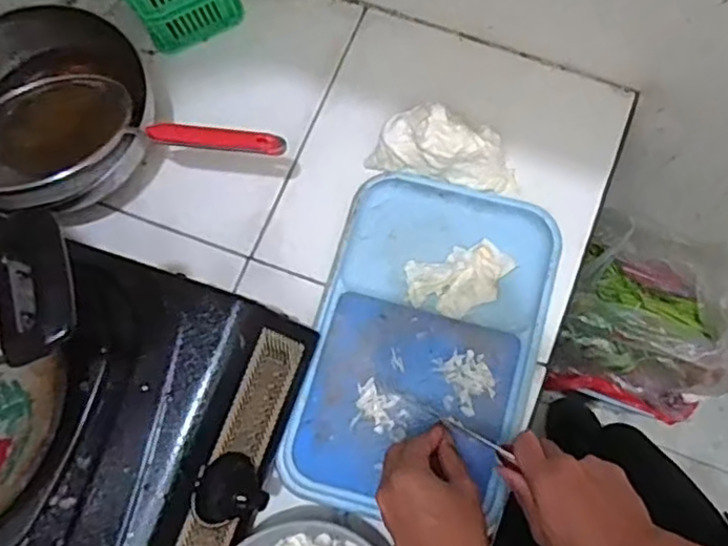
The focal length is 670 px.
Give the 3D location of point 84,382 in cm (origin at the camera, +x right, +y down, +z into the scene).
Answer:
(-20.1, 8.0, 51.7)

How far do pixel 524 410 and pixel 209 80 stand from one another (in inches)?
18.14

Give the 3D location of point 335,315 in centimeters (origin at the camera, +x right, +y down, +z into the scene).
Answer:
(-2.4, 3.8, 61.2)

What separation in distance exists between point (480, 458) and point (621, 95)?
384 millimetres

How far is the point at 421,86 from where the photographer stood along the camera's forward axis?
676 millimetres

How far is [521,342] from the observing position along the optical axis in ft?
1.946

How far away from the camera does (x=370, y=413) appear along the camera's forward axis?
23.00 inches

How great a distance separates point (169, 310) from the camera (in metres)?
0.534

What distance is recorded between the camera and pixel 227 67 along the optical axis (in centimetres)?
72.3

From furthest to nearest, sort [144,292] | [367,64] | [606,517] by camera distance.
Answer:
1. [367,64]
2. [144,292]
3. [606,517]

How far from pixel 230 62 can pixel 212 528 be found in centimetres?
46.0

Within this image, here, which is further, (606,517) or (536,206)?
(536,206)

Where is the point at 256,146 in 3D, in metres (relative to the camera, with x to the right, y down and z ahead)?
(-0.089, -0.107, 0.578)

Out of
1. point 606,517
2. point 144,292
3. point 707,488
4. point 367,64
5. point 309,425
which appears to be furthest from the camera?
point 707,488

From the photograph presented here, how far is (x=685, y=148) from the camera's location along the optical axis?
2.365 ft

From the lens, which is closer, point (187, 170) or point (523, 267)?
point (523, 267)

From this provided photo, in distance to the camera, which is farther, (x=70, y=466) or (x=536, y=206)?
(x=536, y=206)

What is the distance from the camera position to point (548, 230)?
24.10 inches

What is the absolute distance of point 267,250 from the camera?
2.166 ft

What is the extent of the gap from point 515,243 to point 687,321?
500 mm

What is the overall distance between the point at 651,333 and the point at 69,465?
2.315 feet

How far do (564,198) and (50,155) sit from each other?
0.505 meters

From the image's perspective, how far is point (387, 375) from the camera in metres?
0.591
